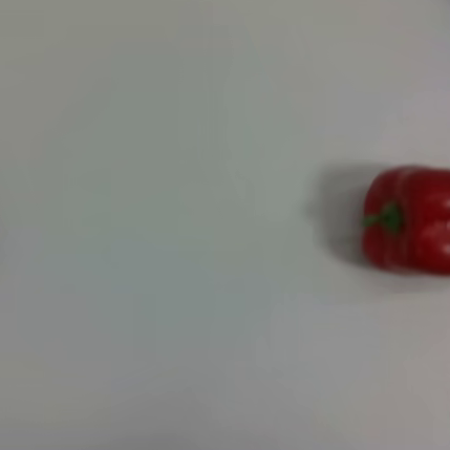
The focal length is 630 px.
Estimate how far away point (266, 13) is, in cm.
47.3
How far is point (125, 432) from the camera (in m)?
0.442
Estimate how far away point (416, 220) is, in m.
0.384
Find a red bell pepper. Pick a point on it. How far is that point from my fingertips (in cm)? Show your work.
Where the fingertips would meet: at (201, 368), depth ~ 12.4 cm
Red bell pepper: at (435, 221), depth ~ 38.2 cm
Ahead = object depth - fingertip depth = 38.2 - 12.4 = 25.8 cm
Right of the fingertips ~ 14.6 cm
Down from the fingertips ~ -2.5 cm
Straight-line distance = sqrt(ahead**2 + right**2 + down**2) = sqrt(25.8**2 + 14.6**2 + (-2.5)**2) = 29.7 cm
